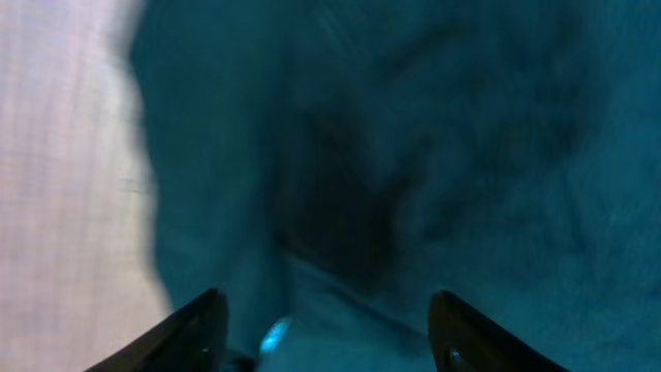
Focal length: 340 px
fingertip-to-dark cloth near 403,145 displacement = 28 millimeters right / 32 millimeters up / 49 millimeters forward
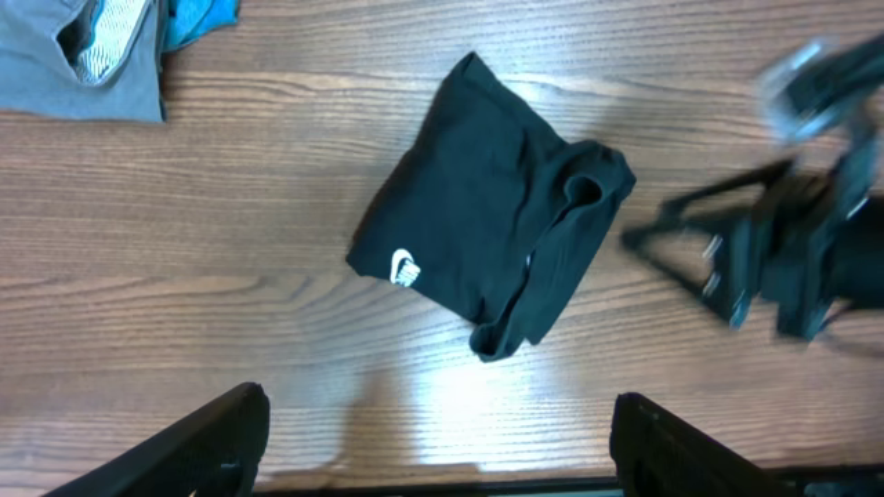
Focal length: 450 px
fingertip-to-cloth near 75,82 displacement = 235 millimeters left / 43 millimeters up / 230 millimeters forward
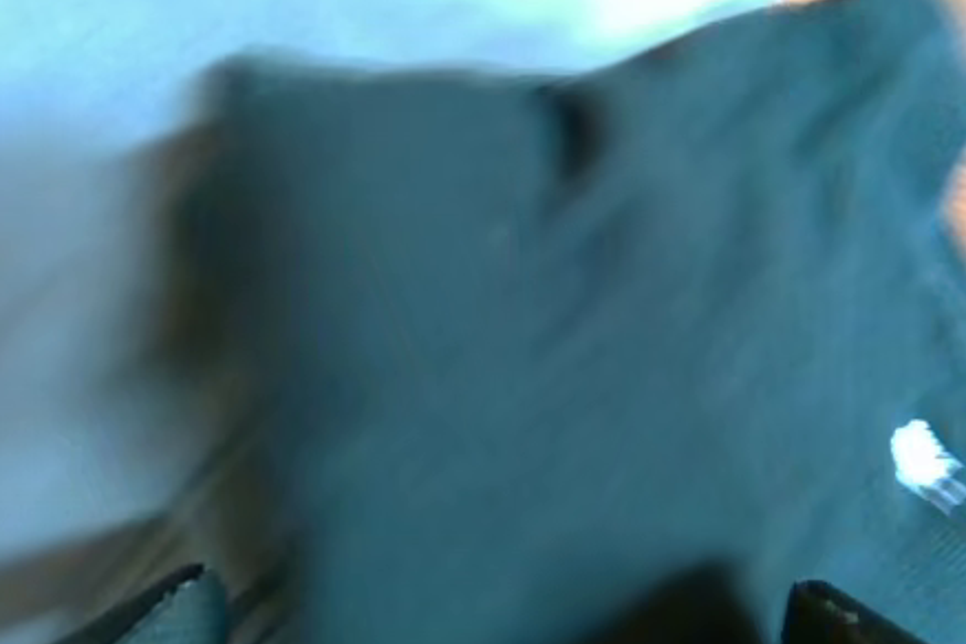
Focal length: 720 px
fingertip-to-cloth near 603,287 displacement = 16 millimeters right / 31 millimeters up / 36 millimeters forward
